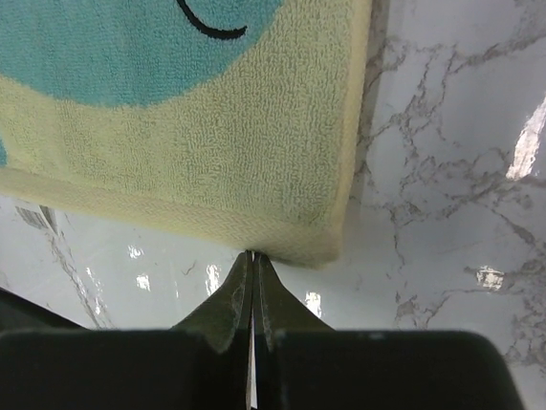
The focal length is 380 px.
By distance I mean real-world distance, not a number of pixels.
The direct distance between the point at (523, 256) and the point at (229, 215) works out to 4 inches.
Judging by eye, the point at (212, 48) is 5 inches from the camera.
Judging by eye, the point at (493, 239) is 5 inches from the camera.
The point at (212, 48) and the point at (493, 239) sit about 4 inches from each other.
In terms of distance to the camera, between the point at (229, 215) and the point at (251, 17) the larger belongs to the point at (229, 215).
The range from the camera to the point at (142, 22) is 5 inches.
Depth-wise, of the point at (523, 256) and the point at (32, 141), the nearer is the point at (523, 256).
